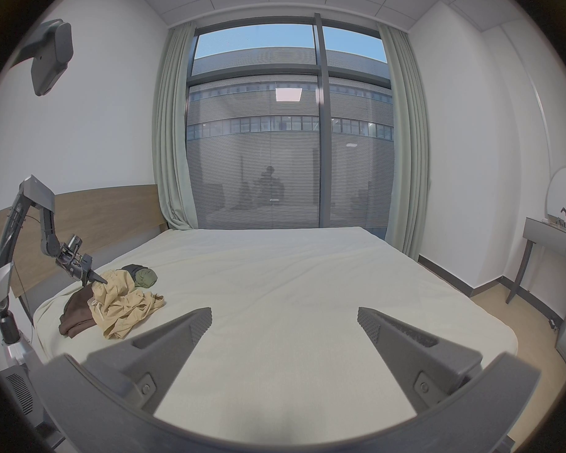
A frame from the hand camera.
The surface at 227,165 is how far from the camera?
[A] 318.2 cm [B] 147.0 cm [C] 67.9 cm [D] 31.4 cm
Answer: B
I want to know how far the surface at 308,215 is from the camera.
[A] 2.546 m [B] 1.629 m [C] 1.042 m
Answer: B
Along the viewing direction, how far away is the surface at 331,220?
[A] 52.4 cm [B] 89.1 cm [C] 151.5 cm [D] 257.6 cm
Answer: C
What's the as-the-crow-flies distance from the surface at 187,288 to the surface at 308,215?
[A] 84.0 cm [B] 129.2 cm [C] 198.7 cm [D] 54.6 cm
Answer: B
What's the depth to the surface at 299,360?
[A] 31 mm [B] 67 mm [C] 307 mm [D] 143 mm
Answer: C
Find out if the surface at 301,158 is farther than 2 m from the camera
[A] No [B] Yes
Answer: A
